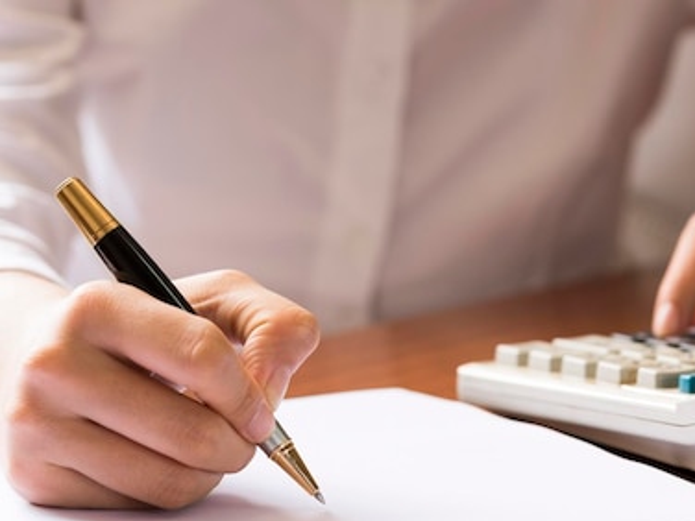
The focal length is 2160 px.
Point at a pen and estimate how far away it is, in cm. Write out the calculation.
Position in the image: (159, 289)
Edges: (63, 181), (322, 503)
Size in the image = √((322 - 63)² + (503 - 181)²) = 413 px
Physical size ≈ 12.5 cm
Distance = focal length × physical size / size in the image = 2160 × 12.5 / 413 = 65.4 cm
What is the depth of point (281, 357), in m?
0.639
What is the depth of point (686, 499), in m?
0.639
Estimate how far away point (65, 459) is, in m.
0.633
